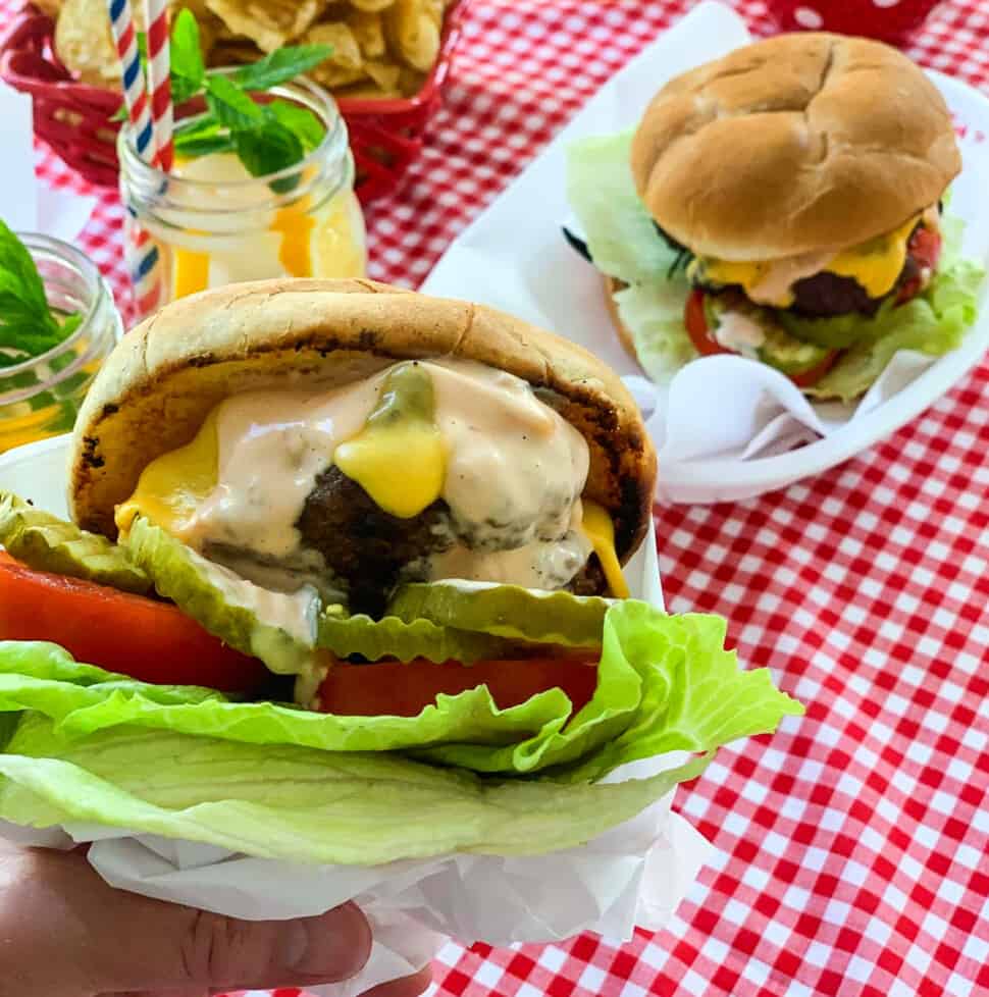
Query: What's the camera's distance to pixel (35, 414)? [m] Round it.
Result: Roughly 0.51 m.
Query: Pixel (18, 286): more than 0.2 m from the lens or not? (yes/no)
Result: Yes
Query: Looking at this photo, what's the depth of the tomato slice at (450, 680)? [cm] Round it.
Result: Approximately 40 cm.
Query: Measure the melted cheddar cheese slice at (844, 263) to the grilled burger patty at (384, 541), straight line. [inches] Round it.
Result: Around 10 in.
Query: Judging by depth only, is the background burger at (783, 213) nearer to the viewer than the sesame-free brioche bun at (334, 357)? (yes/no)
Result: No
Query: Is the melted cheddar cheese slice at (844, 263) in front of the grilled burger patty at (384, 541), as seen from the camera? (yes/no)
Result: No
